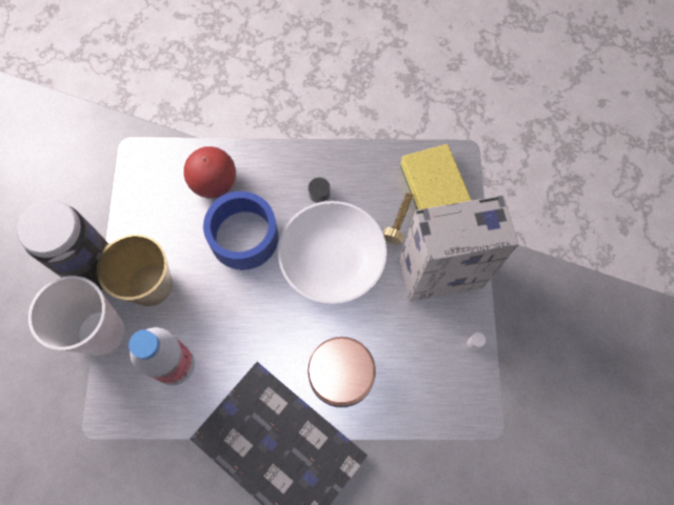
How far is the cup seen at (135, 269) from me, looking through this camera?
about 82.6 centimetres

Give me the depth of the bolt seen at (394, 231).
about 82.6 centimetres

I need to know which is nearer the camera, the box seen at (456, 247) or the spot at (588, 28).
the box seen at (456, 247)

Need the camera-distance difference: the spot at (161, 12) minus the spot at (233, 409).
about 95.4 centimetres

depth of the spot at (242, 128)
about 159.5 centimetres

Find the distance between the spot at (233, 409) and the cup seen at (135, 269).
about 23.1 centimetres

I want to know how far the spot at (186, 322) is from the camera.
about 81.1 centimetres

